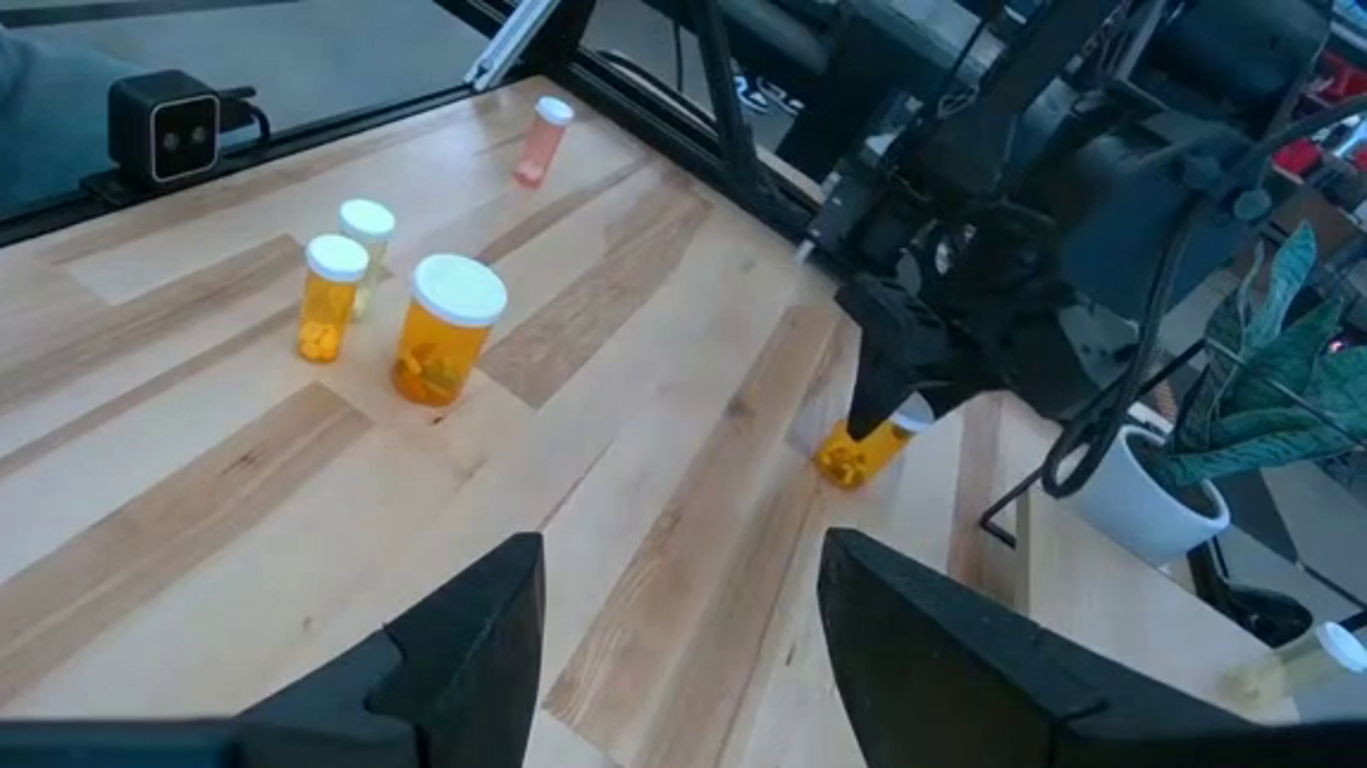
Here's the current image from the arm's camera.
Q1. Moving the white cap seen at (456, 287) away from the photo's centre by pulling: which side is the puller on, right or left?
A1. Left.

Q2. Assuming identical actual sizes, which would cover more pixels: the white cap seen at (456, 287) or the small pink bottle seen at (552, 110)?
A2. The white cap.

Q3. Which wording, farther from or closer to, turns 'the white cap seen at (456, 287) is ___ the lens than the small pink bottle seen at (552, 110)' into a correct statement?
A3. Closer to.

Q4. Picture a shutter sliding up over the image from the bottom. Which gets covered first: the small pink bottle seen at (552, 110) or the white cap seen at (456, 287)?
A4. The white cap.

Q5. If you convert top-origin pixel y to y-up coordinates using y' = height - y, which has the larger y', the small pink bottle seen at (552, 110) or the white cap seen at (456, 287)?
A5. The small pink bottle.

